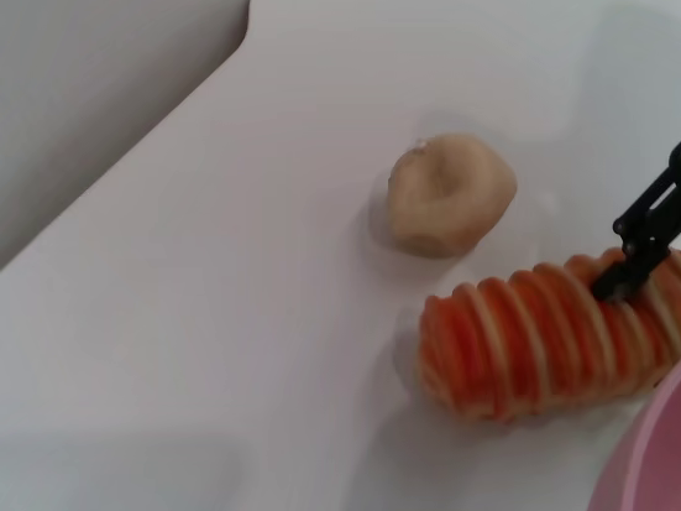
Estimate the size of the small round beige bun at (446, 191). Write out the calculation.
Physical size: about 6.1 cm
Opposite edges: (398, 244), (488, 147)
Size in pixels = sqrt((488 - 398)^2 + (244 - 147)^2) = 132 px
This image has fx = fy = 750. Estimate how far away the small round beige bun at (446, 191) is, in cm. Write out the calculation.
Depth = focal length * physical size / size in pixels = 750 * 6.1 / 132 = 34.7 cm
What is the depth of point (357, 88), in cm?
42.4
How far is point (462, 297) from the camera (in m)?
0.299
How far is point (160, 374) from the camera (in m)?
0.319
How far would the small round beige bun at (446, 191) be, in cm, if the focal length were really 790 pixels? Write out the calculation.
Depth = focal length * physical size / size in pixels = 790 * 6.1 / 132 = 36.5 cm
